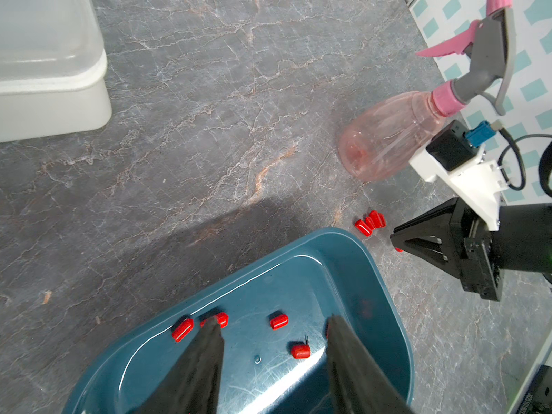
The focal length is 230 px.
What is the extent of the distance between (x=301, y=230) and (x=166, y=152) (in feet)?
0.549

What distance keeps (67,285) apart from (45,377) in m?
0.058

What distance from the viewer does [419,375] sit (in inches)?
11.65

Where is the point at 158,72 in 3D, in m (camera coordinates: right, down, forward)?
(-0.129, -0.138, 0.246)

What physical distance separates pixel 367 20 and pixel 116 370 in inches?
23.89

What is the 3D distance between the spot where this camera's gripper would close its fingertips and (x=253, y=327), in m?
0.142

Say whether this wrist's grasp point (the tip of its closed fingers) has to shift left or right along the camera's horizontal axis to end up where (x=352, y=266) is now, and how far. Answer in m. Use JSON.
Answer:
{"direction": "right", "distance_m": 0.080}

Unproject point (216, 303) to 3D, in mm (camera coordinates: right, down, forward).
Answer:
(-56, 84, 215)

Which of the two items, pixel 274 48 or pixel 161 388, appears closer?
pixel 161 388

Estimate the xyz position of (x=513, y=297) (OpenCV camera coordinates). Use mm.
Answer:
(414, 148, 418)

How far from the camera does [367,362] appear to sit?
0.071 m

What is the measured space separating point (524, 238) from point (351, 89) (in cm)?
28.2

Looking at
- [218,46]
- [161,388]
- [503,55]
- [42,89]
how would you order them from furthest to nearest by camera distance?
[218,46]
[503,55]
[42,89]
[161,388]

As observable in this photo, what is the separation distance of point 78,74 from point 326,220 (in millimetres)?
261

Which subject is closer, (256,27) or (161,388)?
(161,388)

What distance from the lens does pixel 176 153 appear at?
0.235 m

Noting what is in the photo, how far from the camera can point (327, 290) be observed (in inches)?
10.43

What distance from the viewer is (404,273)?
1.071ft

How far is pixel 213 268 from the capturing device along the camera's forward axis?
22.5 centimetres

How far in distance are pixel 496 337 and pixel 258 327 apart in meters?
0.396

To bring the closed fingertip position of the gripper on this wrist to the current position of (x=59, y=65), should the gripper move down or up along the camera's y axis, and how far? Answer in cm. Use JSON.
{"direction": "up", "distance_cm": 12.9}

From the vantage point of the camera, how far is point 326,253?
0.838ft

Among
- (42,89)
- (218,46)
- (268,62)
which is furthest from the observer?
(268,62)

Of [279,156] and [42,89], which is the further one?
[279,156]

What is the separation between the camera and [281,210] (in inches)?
10.63

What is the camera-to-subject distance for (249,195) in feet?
0.847

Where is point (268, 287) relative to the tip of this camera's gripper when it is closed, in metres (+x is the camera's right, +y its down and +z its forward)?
(-0.006, 0.029, 0.142)
